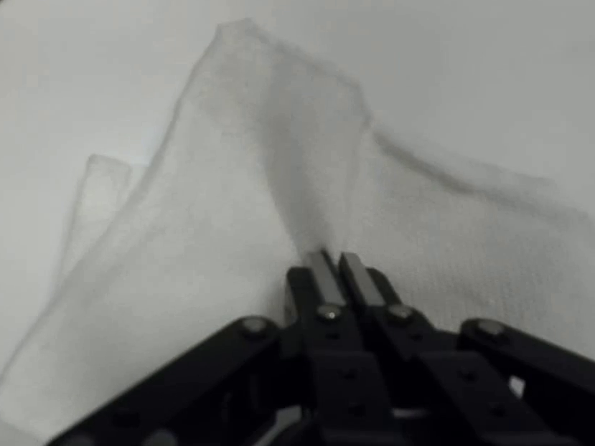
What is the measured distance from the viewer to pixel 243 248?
17.6cm

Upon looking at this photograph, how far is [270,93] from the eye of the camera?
0.614 ft

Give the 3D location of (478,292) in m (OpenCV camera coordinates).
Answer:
(0.057, 0.022, 0.177)

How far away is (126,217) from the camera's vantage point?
0.583ft

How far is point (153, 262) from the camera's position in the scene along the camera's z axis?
0.17 meters

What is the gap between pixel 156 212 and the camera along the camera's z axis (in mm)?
178

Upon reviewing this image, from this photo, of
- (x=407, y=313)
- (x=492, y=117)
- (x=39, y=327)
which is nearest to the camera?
(x=407, y=313)

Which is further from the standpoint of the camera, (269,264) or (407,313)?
(269,264)

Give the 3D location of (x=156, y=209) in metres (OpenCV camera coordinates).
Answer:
(-0.049, -0.005, 0.178)

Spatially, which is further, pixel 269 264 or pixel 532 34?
pixel 532 34

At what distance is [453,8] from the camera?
20.0 centimetres

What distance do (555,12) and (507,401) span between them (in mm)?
158

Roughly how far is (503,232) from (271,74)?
9.5 cm

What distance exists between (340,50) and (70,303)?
0.434 ft

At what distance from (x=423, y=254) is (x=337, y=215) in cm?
3.1

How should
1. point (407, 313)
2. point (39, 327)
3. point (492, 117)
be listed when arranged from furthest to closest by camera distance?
point (492, 117) → point (39, 327) → point (407, 313)

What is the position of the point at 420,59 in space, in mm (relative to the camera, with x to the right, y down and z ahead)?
(44, -59, 197)

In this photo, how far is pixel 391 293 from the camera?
147 mm

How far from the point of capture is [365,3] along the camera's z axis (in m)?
0.20

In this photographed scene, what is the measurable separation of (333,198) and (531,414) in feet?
0.32

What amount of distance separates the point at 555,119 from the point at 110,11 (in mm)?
168

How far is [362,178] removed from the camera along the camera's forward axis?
0.18m

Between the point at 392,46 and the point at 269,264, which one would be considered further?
the point at 392,46
